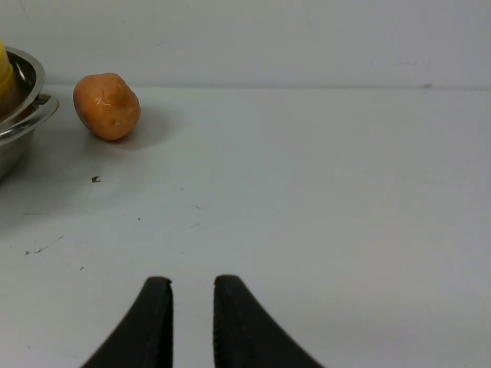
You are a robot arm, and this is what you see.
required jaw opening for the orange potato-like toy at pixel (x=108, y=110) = 7.0 centimeters
